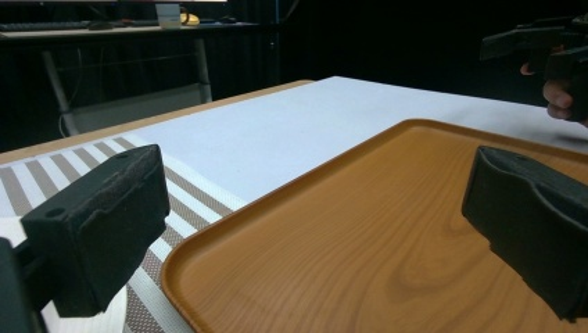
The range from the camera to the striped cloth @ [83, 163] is 32.8cm.
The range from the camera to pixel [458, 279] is 18.3cm.
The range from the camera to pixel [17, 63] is 86.0cm.
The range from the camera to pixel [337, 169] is 30.4cm.
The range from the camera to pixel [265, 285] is 17.8cm.
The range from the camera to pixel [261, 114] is 48.2cm.
